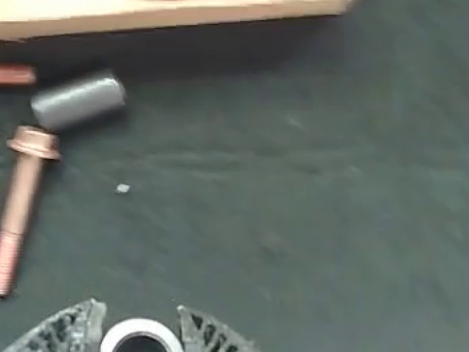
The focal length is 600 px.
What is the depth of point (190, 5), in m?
0.213
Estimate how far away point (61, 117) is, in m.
0.251
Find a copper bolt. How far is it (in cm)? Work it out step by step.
Pixel: (39, 144)
Endpoints: (11, 288), (37, 129)
Span in the image = √((37 - 11)² + (288 - 129)²) = 161 px
Real span ≈ 7.6 cm
Depth = focal length × real span / span in the image = 600 × 7.6 / 161 = 28.3 cm
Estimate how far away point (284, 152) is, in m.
0.255
